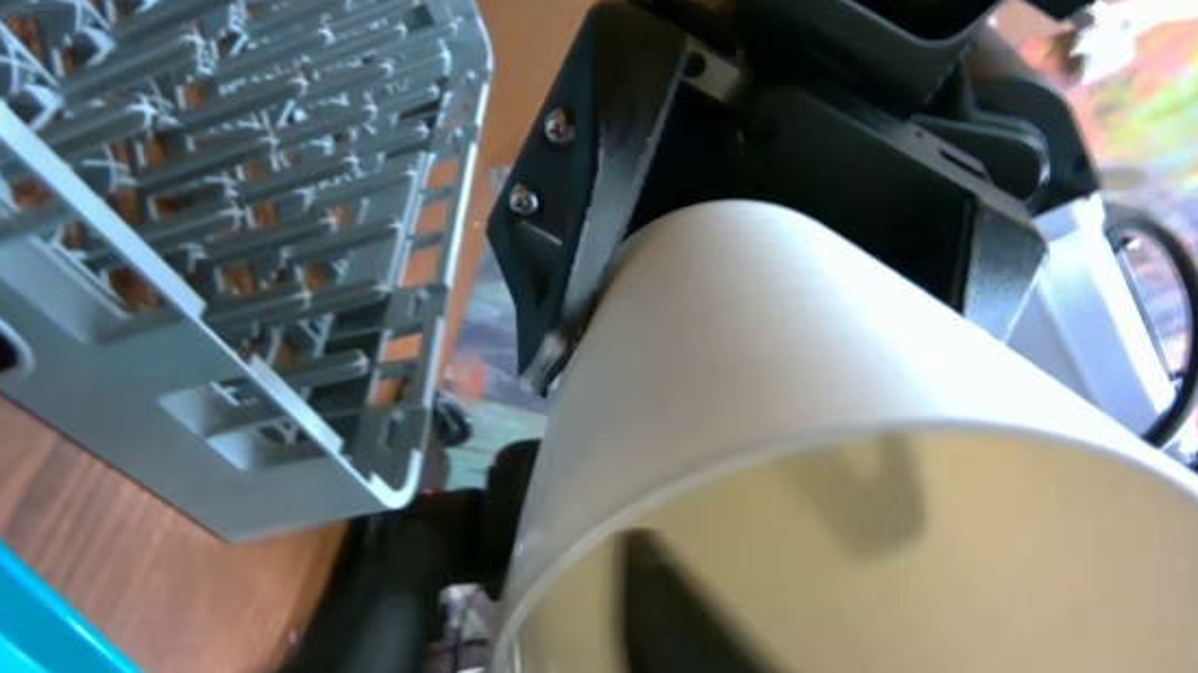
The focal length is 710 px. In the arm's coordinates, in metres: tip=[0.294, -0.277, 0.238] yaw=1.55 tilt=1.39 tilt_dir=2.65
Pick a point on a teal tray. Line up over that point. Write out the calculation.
Teal tray: pixel (35, 652)
Going straight down, the gripper lands: left of the picture
Offset right in the picture ~ 0.115 m
Offset up in the picture ~ 0.015 m
Picture right, in the arm's axes = (cos(yaw), sin(yaw)) = (cos(1.55), sin(1.55)) = (0.021, 1.000)
Picture up, in the arm's axes = (-sin(yaw), cos(yaw)) = (-1.000, 0.021)
Move = offset right * picture right + offset up * picture up = 0.115 * (0.021, 1.000) + 0.015 * (-1.000, 0.021) = (-0.013, 0.115) m
New position = tip + move = (0.294, -0.277) + (-0.013, 0.115) = (0.281, -0.162) m
Length of the move = sqrt((-0.013)**2 + 0.115**2) = 0.116 m
Already lined up (within 0.02 m)? 0.116 >= 0.02, so no
